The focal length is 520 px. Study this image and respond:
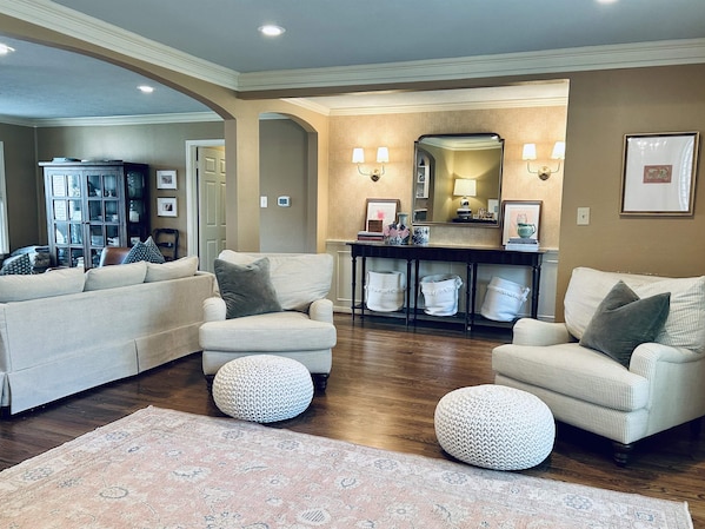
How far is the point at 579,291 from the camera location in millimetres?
3313

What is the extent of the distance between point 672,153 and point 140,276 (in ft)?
12.5

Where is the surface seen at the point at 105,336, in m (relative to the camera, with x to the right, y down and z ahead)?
(-1.66, 0.48, 3.50)

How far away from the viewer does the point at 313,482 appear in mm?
2277

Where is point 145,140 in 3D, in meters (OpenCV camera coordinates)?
(-2.84, -1.69, 7.14)

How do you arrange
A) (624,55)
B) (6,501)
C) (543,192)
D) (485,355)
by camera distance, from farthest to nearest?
(543,192) → (485,355) → (624,55) → (6,501)

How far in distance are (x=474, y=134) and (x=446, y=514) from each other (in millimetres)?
4280

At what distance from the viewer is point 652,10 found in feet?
9.46

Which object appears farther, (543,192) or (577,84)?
(543,192)

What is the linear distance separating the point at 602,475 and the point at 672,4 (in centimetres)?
249

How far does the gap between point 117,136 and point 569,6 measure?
20.7ft

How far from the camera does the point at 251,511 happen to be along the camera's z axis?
6.74ft

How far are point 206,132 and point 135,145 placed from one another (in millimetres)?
1137

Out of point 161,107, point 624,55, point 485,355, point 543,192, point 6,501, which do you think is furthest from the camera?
point 161,107

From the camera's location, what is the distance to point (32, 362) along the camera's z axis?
3.03 metres

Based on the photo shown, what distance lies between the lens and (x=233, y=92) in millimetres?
4699

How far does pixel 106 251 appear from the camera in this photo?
6057 mm

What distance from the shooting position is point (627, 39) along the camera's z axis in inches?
134

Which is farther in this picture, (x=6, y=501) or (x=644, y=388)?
(x=644, y=388)

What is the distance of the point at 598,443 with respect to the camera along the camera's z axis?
279 centimetres

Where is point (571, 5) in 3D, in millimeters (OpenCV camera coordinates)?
(1210, -1431, 2857)

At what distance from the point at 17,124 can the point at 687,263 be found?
8299mm

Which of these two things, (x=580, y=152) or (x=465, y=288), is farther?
(x=465, y=288)
